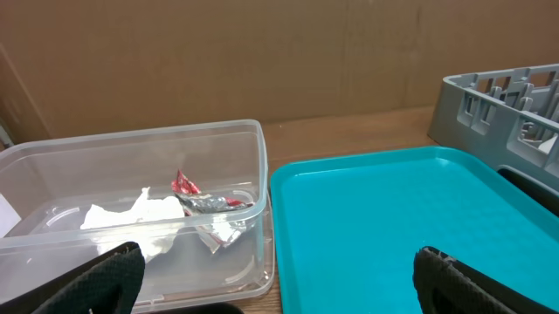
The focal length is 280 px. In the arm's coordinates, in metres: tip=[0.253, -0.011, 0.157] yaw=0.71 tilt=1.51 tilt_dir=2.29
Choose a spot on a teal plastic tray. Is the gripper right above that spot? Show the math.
Teal plastic tray: pixel (369, 206)
Spot straight below the gripper: below the image
Error right in the image ≈ 0.104 m
Error up in the image ≈ 0.216 m
Image right, in the arm's axes = (cos(yaw), sin(yaw)) = (cos(0.71), sin(0.71)) = (0.758, 0.652)
Image up, in the arm's axes = (-sin(yaw), cos(yaw)) = (-0.652, 0.758)
Move = error right * image right + error up * image up = 0.104 * (0.758, 0.652) + 0.216 * (-0.652, 0.758) = (-0.062, 0.232) m
Goal = tip + move = (0.253, -0.011) + (-0.062, 0.232) = (0.191, 0.221) m
Length of the move = sqrt((-0.062)^2 + 0.232^2) = 0.240 m
Lined up (within 0.02 m)? 0.240 >= 0.02, so no
